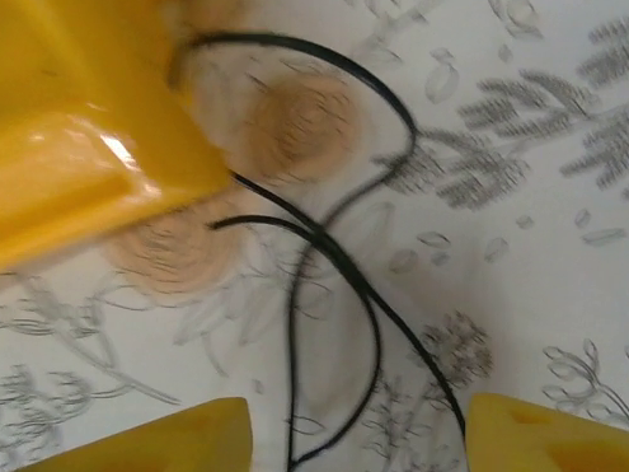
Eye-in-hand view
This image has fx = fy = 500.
[request] Shift the hand to face the yellow tray near [76, 146]: how much over and up or down? [cm] Answer in JSON. Use signs: + is left and up.
[reply] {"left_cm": 4.7, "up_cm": 5.0}
[request] I'd like the distance from the camera to the yellow tray near [76, 146]. [cm] Answer in JSON.
[reply] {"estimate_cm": 8.2}
